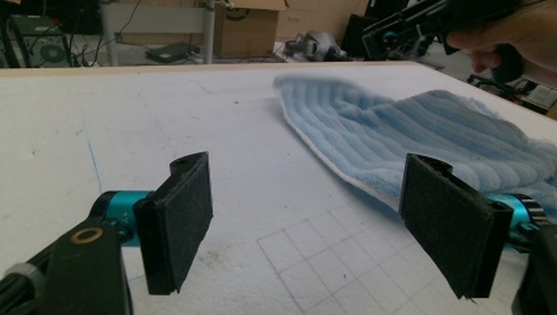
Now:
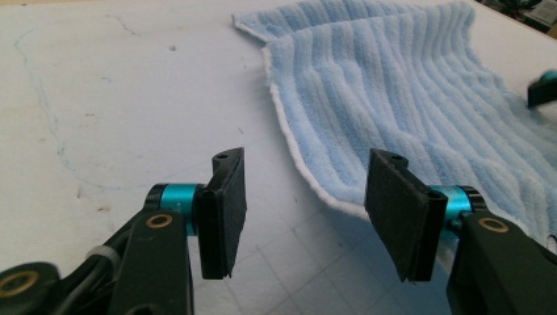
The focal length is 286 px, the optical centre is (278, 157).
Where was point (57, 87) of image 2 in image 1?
[166, 120]
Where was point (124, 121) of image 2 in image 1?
[210, 142]
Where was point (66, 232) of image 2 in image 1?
hidden
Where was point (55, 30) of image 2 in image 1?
[160, 88]
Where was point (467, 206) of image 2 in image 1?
on the gripper
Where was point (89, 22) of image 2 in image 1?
[180, 84]
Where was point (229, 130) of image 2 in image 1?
[280, 152]
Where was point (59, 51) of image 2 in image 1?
[164, 100]
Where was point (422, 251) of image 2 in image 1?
on the gripper
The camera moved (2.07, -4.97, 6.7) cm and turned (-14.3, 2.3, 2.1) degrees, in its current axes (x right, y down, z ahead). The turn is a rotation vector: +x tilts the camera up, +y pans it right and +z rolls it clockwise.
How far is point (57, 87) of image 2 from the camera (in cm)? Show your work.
Same point in image 1: (166, 120)
Lens distortion: small
Without the rotation = (166, 120) rotated by (14.3, -2.3, -2.1) degrees = (142, 47)
Shift in x = 142 - 57 = 85 px
Pixels from centre = 142 - 278 = -136 px
Depth = (focal length * move right - pixels from centre * move ahead) / shift = (286 * 2.07 - (-136) * 6.7) / 85 = (592.02 - (-911.2)) / 85 = 1503.22 / 85 = 17.7 cm
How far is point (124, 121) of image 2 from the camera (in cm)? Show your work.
Same point in image 1: (210, 142)
Lens distortion: small
Without the rotation = (210, 142) rotated by (14.3, -2.3, -2.1) degrees = (192, 70)
Shift in x = 192 - 124 = 68 px
Pixels from centre = 192 - 278 = -86 px
Depth = (focal length * move right - pixels from centre * move ahead) / shift = (286 * 2.07 - (-86) * 6.7) / 68 = (592.02 - (-576.2)) / 68 = 1168.22 / 68 = 17.2 cm
